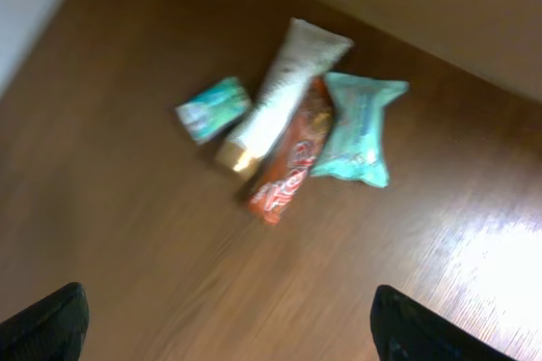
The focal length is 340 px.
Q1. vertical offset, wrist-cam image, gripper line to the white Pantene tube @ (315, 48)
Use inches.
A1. up: 1.8 inches

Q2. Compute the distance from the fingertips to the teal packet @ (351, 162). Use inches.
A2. about 12.8 inches

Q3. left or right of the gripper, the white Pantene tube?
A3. right

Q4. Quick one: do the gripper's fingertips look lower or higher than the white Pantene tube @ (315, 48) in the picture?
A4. lower

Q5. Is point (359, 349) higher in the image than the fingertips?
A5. no

